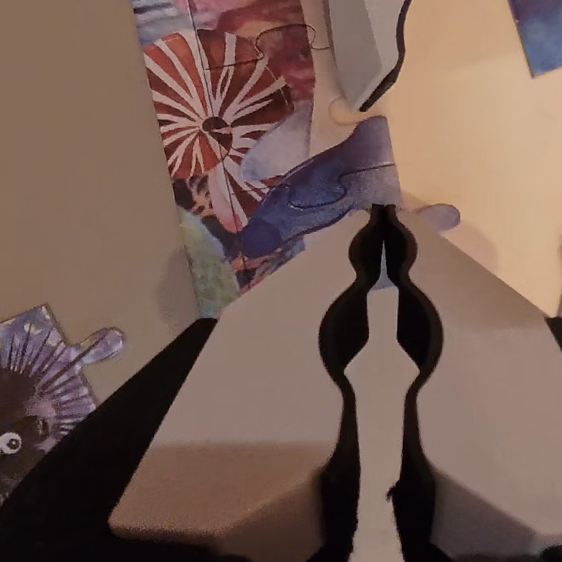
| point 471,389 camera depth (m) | 0.079 |
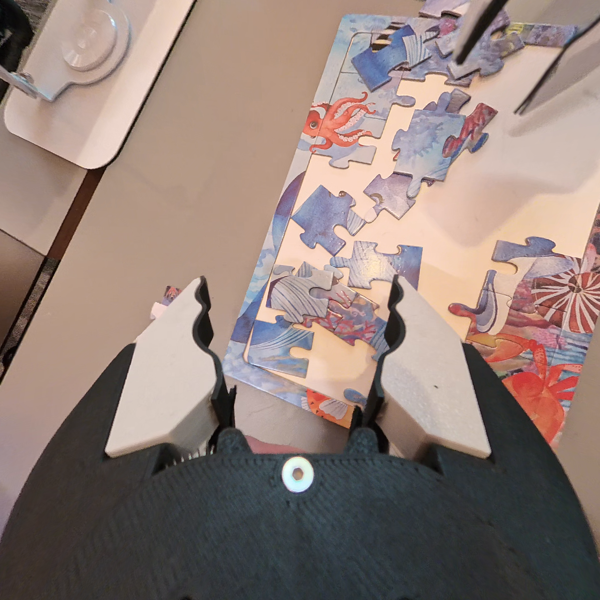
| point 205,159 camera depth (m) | 0.217 |
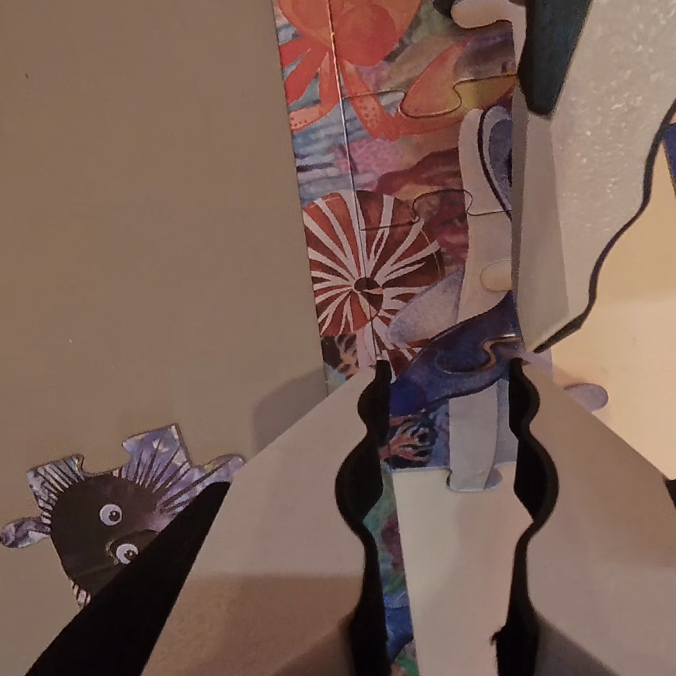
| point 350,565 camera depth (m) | 0.075 |
